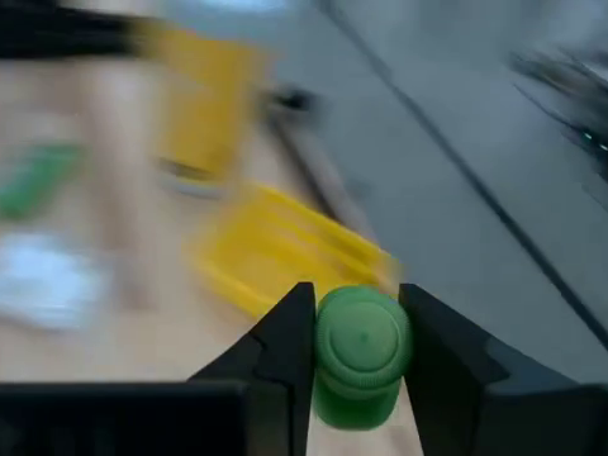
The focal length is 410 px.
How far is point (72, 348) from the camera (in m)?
0.33
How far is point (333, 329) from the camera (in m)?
0.09
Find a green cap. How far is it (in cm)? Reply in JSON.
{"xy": [361, 327], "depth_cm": 8.7}
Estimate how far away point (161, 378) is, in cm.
33.1
